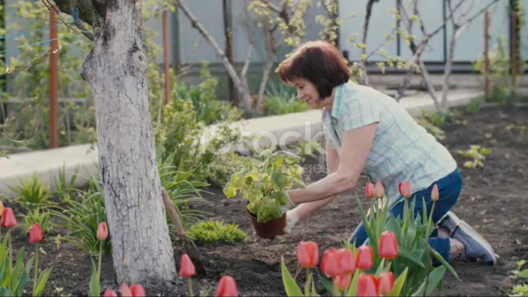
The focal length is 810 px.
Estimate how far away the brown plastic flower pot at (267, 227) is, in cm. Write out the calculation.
Edges: (251, 222), (286, 222)
Physical size ≈ 16.0 cm
Size in the image = 286 - 251 = 35 px
Distance = focal length * physical size / size in the image = 810 * 16.0 / 35 = 370.3 cm
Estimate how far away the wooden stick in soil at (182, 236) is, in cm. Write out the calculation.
Edges: (161, 189), (203, 275)
Physical size ≈ 43.2 cm
Size in the image = sqrt((203 - 161)^2 + (275 - 189)^2) = 96 px
Distance = focal length * physical size / size in the image = 810 * 43.2 / 96 = 364.5 cm
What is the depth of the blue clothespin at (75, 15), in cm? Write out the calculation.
Edges: (73, 7), (76, 24)
Physical size ≈ 6.9 cm
Size in the image = sqrt((76 - 73)^2 + (24 - 7)^2) = 17 px
Distance = focal length * physical size / size in the image = 810 * 6.9 / 17 = 328.8 cm
